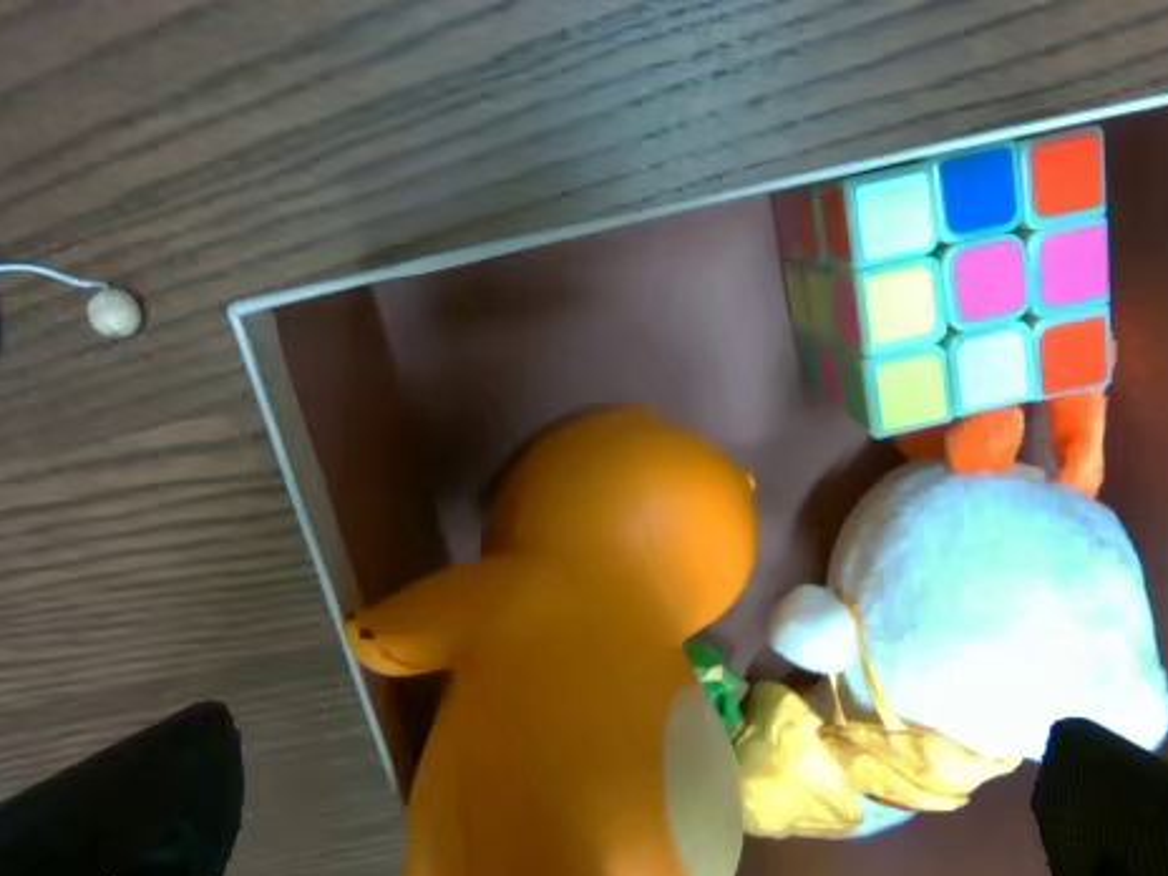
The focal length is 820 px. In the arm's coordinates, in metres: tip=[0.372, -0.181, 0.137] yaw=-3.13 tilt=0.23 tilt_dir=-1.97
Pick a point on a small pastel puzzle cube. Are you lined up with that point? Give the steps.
Small pastel puzzle cube: at (947, 252)
Going straight down, the gripper lands at: (607, 523)
Offset right in the image: about 0.073 m
Offset up in the image: about 0.055 m
Image right, in the arm's axes = (cos(yaw), sin(yaw)) = (cos(-3.13), sin(-3.13)) = (-1.000, -0.012)
Image up, in the arm's axes = (-sin(yaw), cos(yaw)) = (0.012, -1.000)
Move = offset right * image right + offset up * image up = 0.073 * (-1.000, -0.012) + 0.055 * (0.012, -1.000) = (-0.072, -0.056) m
Goal = tip + move = (0.372, -0.181) + (-0.072, -0.056) = (0.300, -0.237) m
Distance to move = sqrt((-0.072)^2 + (-0.056)^2) = 0.091 m
Lined up (within 0.02 m)? 0.091 >= 0.02, so no
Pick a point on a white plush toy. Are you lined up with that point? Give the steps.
White plush toy: at (985, 565)
Going straight down, the gripper lands at: (607, 523)
Offset right in the image: about 0.085 m
Offset up in the image: about -0.012 m
Image right, in the arm's axes = (cos(yaw), sin(yaw)) = (cos(-3.13), sin(-3.13)) = (-1.000, -0.012)
Image up, in the arm's axes = (-sin(yaw), cos(yaw)) = (0.012, -1.000)
Move = offset right * image right + offset up * image up = 0.085 * (-1.000, -0.012) + (-0.012) * (0.012, -1.000) = (-0.085, 0.011) m
Goal = tip + move = (0.372, -0.181) + (-0.085, 0.011) = (0.287, -0.170) m
Distance to move = sqrt((-0.085)^2 + 0.011^2) = 0.086 m
Lined up (within 0.02 m)? 0.086 >= 0.02, so no
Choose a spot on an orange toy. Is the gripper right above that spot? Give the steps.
Orange toy: at (577, 806)
Going straight down, the gripper lands at: (607, 523)
Offset right in the image: about -0.007 m
Offset up in the image: about -0.028 m
Image right, in the arm's axes = (cos(yaw), sin(yaw)) = (cos(-3.13), sin(-3.13)) = (-1.000, -0.012)
Image up, in the arm's axes = (-sin(yaw), cos(yaw)) = (0.012, -1.000)
Move = offset right * image right + offset up * image up = -0.007 * (-1.000, -0.012) + (-0.028) * (0.012, -1.000) = (0.007, 0.028) m
Goal = tip + move = (0.372, -0.181) + (0.007, 0.028) = (0.379, -0.153) m
Distance to move = sqrt(0.007^2 + 0.028^2) = 0.029 m
Lined up (within 0.02 m)? 0.029 >= 0.02, so no
